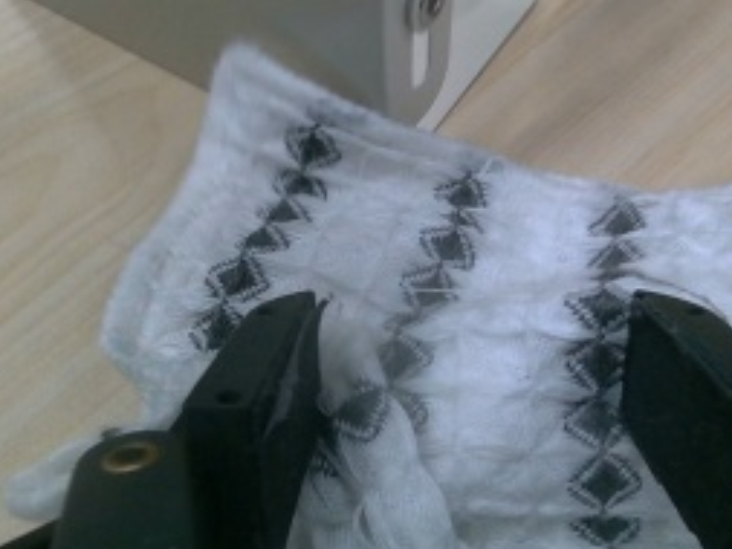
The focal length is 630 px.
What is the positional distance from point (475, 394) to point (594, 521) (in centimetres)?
2.5

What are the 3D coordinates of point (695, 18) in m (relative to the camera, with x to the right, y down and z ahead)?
(0.097, -0.075, 0.179)

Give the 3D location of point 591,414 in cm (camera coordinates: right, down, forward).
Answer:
(3.5, 2.2, 9.3)

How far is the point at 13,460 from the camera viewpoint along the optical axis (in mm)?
128

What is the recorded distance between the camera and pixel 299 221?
4.62 inches

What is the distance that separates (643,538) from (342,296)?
59 mm

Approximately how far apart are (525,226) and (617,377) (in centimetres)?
3.3

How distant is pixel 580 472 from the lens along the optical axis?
9.0 centimetres

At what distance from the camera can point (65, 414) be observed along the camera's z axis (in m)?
0.133

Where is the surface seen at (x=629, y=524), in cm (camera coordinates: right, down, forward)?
(3.8, 3.6, 8.6)

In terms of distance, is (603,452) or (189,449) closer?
(189,449)

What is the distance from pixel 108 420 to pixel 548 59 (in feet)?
0.471

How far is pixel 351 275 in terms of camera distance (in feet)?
0.357

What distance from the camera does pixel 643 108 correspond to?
0.164 meters

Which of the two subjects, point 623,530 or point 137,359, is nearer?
point 623,530

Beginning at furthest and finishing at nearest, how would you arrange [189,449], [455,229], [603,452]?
[455,229], [603,452], [189,449]

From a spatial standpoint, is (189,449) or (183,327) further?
(183,327)

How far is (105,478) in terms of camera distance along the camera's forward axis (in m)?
0.064

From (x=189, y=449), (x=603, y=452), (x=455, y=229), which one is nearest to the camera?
(x=189, y=449)

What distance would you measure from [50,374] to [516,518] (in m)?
0.102

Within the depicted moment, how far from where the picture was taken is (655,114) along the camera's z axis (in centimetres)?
16.3

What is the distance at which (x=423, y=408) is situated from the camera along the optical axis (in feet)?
0.314

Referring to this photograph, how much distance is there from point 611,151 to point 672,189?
18 mm
